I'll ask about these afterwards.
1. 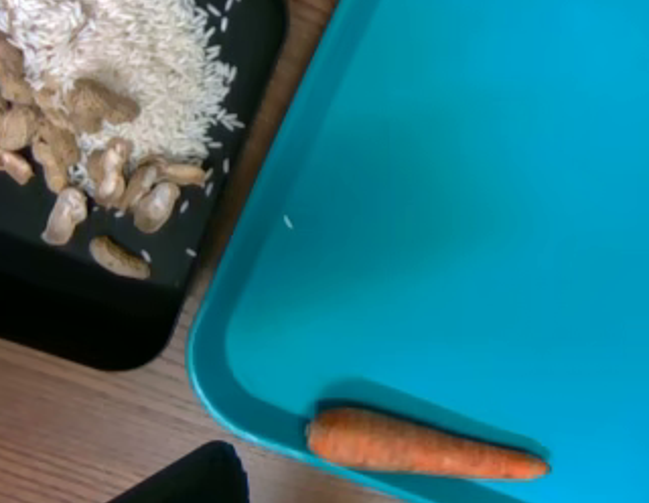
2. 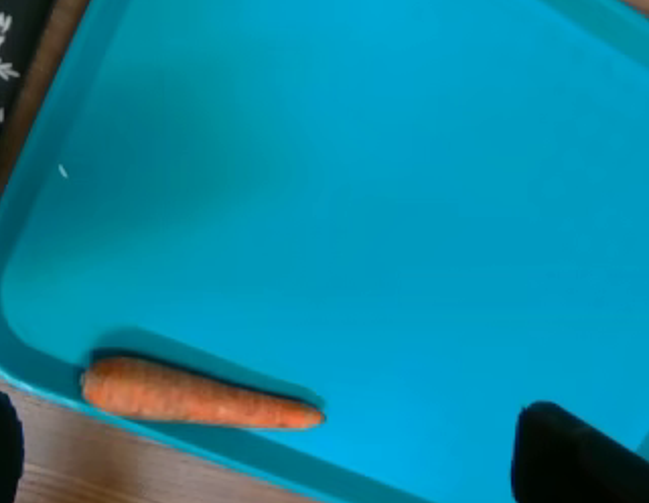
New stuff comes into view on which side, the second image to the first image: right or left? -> Left
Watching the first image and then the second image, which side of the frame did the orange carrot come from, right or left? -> Right
